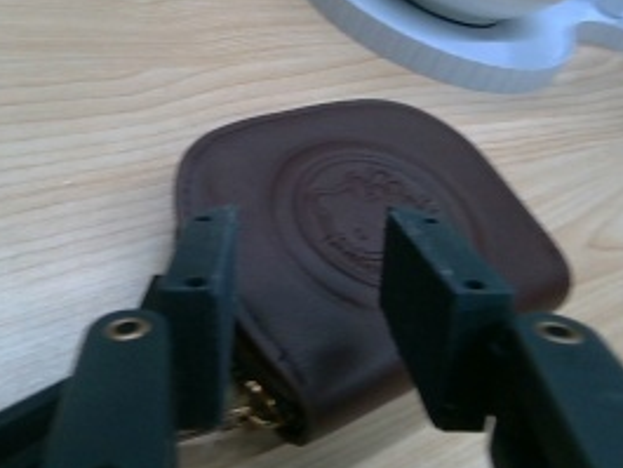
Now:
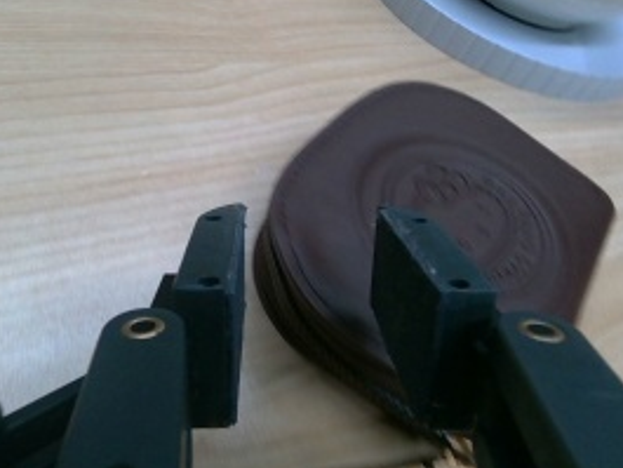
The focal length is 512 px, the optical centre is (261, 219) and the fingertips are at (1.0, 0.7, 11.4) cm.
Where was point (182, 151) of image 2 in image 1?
[107, 159]
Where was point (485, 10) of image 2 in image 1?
[410, 9]
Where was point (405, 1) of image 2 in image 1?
[332, 1]
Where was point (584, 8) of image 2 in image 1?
[502, 4]
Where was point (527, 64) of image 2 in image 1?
[451, 59]
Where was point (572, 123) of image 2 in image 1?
[494, 114]
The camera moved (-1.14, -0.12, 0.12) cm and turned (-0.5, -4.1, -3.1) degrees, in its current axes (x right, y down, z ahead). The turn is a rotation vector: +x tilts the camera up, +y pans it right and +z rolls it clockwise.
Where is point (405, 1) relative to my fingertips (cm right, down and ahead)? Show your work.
Match in image 1: (332, 1)
Lens distortion: small
Corrected for the turn = (332, 1) rotated by (0.5, 4.1, 3.1) degrees = (382, -2)
Parallax in x = 382 - 405 = -23 px
Pixels from centre = 382 - 261 = 121 px
Depth = (focal length · move right - pixels from centre · move ahead) / parallax = (512 · (-1.14) - 121 · 0.12) / (-23) = (-583.68 - 14.52) / (-23) = -598.2 / (-23) = 26.0 cm
Right of the camera ≈ 7.4 cm
Down from the camera ≈ -11.2 cm
From the fingertips = (right, down, depth) - fingertips = (7.4, -11.2, 26.0) - (1.0, 0.7, 11.4) = (6.4, -11.9, 14.6) cm
Between the fingers? no
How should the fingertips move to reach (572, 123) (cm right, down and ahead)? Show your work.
Match in image 1: (494, 114)
Lens distortion: small
Corrected for the turn = (494, 114) rotated by (0.5, 4.1, 3.1) degrees = (546, 120)
Parallax in x = 546 - 572 = -26 px
Pixels from centre = 546 - 261 = 285 px
Depth = (focal length · move right - pixels from centre · move ahead) / parallax = (512 · (-1.14) - 285 · 0.12) / (-26) = (-583.68 - 34.2) / (-26) = -617.88 / (-26) = 23.8 cm
Right of the camera = (x - centre x) · depth / focal length = (572 - 261) · 23.8 / 512 = 14.5 cm
Down from the camera = (y - centre y) · depth / focal length = (123 - 219) · 23.8 / 512 = -4.5 cm
From the fingertips = (right, down, depth) - fingertips = (14.5, -4.5, 23.8) - (1.0, 0.7, 11.4) = (13.5, -5.2, 12.4) cm
Between the fingers? no
